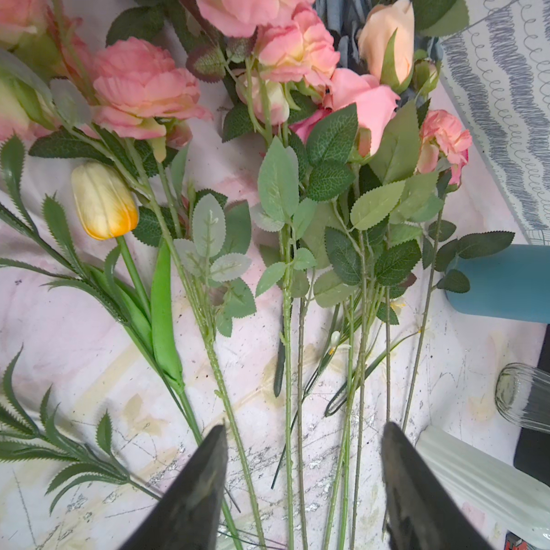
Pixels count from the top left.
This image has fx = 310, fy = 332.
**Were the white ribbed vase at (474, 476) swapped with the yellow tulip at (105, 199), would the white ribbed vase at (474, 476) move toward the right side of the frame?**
no

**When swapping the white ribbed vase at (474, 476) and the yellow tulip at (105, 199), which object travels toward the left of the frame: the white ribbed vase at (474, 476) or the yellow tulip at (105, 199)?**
the white ribbed vase

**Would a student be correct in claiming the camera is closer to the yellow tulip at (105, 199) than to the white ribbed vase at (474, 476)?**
yes

